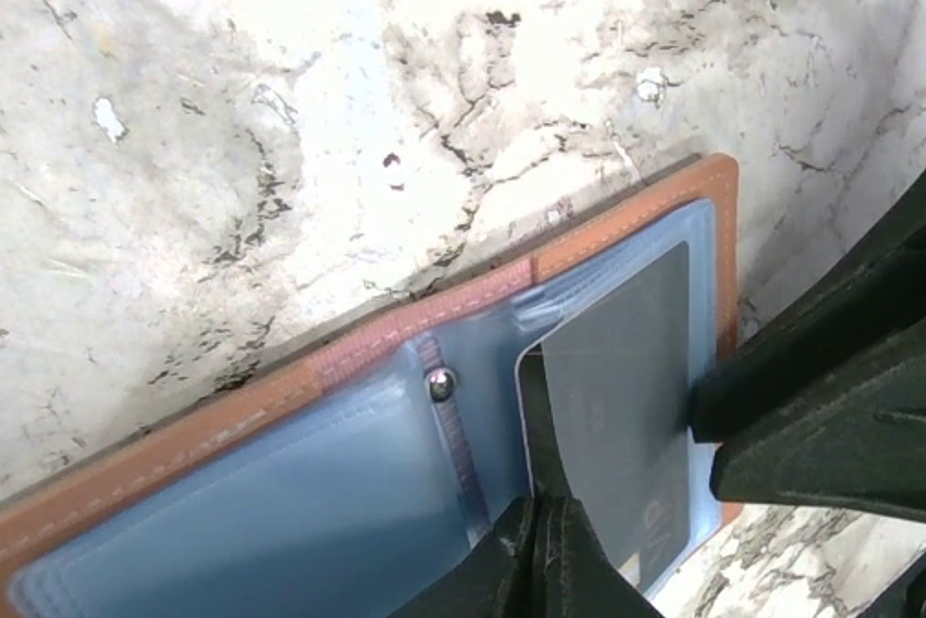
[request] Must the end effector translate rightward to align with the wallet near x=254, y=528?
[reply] no
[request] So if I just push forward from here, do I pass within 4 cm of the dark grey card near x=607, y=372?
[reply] yes
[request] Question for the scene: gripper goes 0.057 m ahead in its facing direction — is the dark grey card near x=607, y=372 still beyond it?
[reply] no
